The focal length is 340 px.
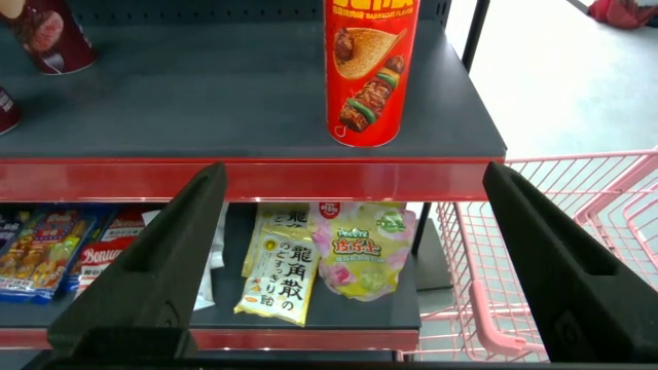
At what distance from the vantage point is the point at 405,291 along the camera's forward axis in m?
0.634

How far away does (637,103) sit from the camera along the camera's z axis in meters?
1.938

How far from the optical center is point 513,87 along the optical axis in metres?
2.054

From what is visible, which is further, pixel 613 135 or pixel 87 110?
pixel 613 135

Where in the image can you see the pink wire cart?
(485, 317)

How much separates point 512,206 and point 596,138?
213.2 cm

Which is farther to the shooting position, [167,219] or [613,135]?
[613,135]

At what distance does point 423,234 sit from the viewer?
3.951 ft

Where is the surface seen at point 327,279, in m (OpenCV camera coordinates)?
(0.001, 0.175, 0.621)

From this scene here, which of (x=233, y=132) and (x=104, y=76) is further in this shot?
(x=104, y=76)

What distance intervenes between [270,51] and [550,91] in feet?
7.111

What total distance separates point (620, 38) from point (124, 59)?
128.86 inches

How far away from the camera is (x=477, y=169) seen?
291mm

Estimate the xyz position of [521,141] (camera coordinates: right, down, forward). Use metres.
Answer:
(1.002, -0.219, 1.732)

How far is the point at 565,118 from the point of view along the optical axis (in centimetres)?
185.0

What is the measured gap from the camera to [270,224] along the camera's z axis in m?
0.710

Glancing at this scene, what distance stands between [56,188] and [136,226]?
0.446 meters

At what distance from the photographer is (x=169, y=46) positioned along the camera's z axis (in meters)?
0.449
